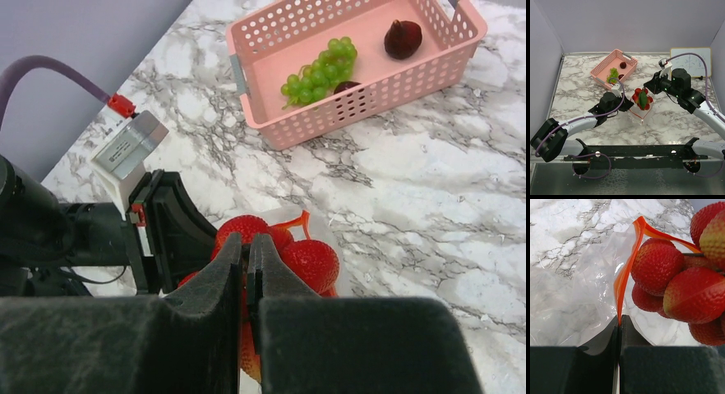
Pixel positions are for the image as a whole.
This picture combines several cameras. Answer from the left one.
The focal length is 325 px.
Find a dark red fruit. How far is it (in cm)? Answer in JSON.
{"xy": [404, 38], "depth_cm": 44.3}
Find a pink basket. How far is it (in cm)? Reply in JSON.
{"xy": [354, 102], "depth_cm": 41.4}
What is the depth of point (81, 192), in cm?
59.9
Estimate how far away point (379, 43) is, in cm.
49.5
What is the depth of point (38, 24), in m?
0.545
